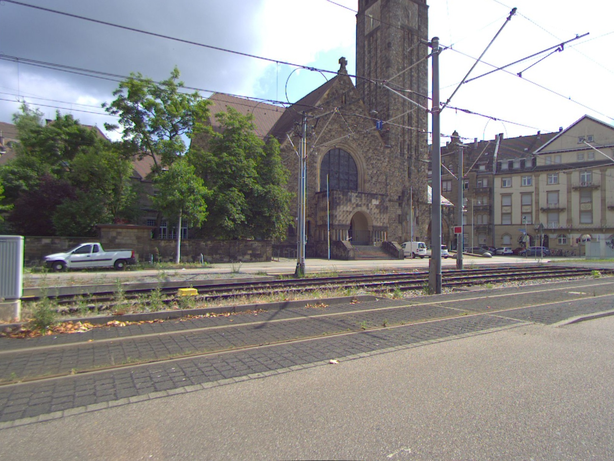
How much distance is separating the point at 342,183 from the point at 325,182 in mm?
8987

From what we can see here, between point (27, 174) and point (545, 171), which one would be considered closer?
point (27, 174)

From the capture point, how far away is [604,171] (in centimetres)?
6366

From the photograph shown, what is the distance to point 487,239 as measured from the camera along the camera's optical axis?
244 feet

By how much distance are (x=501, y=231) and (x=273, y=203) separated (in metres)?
58.7

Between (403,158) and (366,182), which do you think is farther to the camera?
(403,158)

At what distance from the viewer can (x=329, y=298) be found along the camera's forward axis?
8779mm

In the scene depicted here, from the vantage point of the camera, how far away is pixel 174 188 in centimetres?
2311

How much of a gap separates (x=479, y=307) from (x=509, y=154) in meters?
77.9

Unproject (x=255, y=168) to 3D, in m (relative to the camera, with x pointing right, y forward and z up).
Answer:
(-4.28, 32.11, 5.06)

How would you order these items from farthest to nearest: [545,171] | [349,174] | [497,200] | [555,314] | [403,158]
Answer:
[497,200] → [545,171] → [403,158] → [349,174] → [555,314]

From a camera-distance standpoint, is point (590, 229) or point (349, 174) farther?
point (590, 229)

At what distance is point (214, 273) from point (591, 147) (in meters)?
74.8

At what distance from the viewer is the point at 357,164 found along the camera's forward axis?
4508cm

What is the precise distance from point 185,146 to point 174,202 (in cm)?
694

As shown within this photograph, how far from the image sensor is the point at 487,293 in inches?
390

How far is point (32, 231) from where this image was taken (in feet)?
95.1

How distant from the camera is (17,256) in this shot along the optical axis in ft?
21.4

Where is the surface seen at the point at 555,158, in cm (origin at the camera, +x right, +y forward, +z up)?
(4625, 6829, 1292)

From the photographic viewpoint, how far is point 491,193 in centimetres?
7415

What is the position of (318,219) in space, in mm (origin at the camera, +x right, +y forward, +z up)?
(1251, 40399, 1159)

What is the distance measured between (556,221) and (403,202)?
1524 inches

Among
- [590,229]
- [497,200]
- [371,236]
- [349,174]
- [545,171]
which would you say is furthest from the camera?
[497,200]
